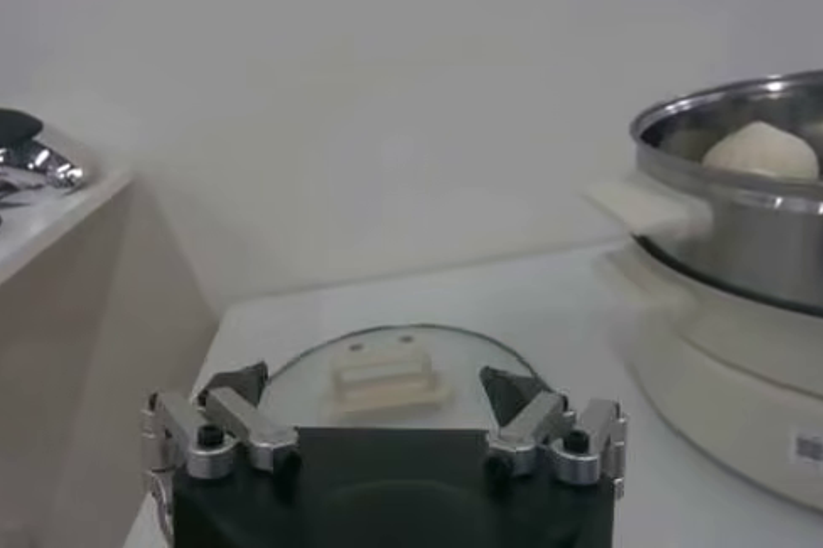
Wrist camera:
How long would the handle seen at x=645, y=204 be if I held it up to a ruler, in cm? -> 7.8 cm
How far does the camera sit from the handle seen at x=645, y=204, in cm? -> 34.3 cm
